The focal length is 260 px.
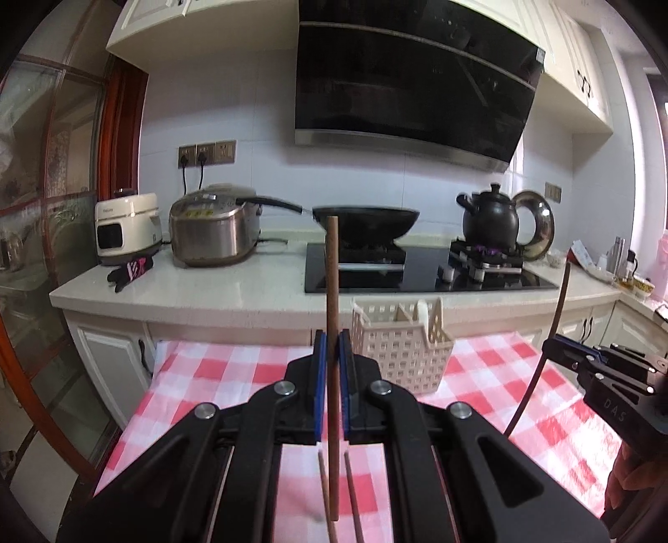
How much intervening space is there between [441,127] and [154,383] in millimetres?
1103

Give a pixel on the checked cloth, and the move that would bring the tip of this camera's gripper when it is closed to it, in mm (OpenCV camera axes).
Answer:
[234,376], offset (-173, 143, 273)

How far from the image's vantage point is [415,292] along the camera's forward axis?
1.794 ft

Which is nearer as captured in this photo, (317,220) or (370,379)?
(370,379)

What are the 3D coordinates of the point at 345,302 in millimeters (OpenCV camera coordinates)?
(24, 52, 496)

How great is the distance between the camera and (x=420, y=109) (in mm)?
719

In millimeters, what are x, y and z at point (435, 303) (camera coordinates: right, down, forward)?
(170, 48, 403)

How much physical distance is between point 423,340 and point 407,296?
20.3 cm

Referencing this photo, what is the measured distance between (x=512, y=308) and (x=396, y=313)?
339 millimetres

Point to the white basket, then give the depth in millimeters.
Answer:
[401,355], 336 millimeters

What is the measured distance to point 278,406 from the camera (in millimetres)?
68

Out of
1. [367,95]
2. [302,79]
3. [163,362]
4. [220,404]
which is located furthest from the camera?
[367,95]

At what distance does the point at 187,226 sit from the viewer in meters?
0.587

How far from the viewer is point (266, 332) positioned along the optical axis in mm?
483

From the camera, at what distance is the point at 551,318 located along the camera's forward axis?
22.32 inches

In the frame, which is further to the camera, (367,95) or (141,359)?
(367,95)

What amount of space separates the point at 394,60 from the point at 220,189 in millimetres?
685

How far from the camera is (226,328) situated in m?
0.472

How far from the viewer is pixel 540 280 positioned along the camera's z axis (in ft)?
2.161
